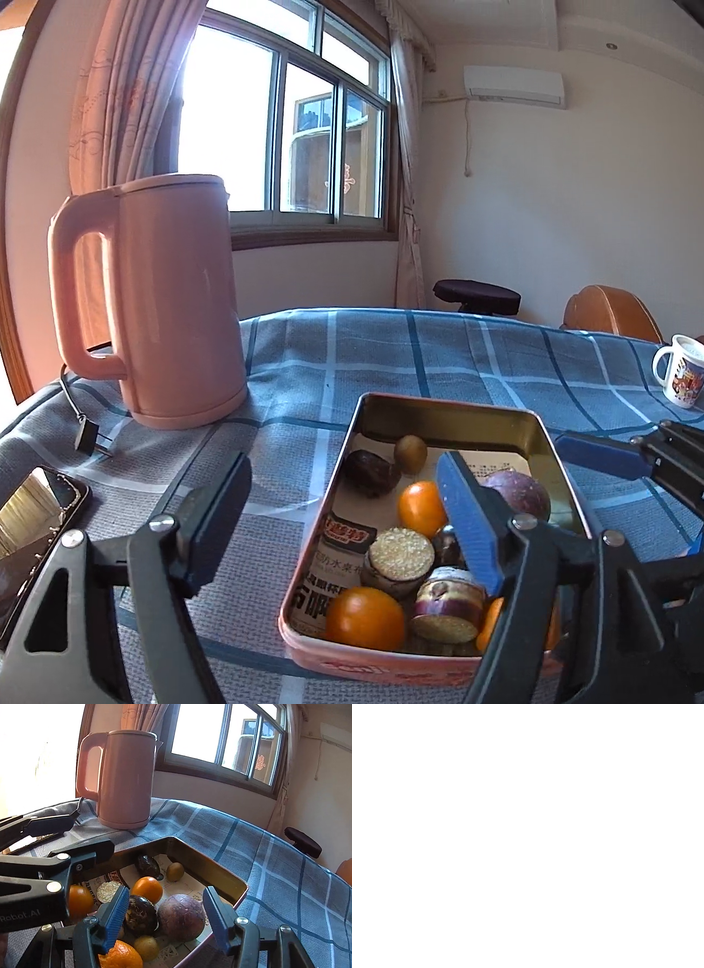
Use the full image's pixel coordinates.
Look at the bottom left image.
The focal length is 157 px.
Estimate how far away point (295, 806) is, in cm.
169.1
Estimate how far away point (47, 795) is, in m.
0.812
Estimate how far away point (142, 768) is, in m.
0.317
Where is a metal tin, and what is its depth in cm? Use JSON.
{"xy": [225, 877], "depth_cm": 20.3}
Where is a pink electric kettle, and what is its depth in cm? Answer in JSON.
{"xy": [123, 779], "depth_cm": 31.5}
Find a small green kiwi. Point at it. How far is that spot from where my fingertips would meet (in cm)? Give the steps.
Where the fingertips would meet: at (166, 891), depth ≈ 12.9 cm
Small green kiwi: at (175, 871), depth ≈ 22.2 cm
Forward = object depth - fingertip depth = 22.2 - 12.9 = 9.3 cm
Right of the fingertips ≈ 1.3 cm
Down from the fingertips ≈ -0.3 cm
Total distance = sqrt(forward^2 + right^2 + down^2) = sqrt(9.3^2 + 1.3^2 + (-0.3)^2) = 9.4 cm
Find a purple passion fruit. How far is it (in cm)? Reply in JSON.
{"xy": [181, 916], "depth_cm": 13.0}
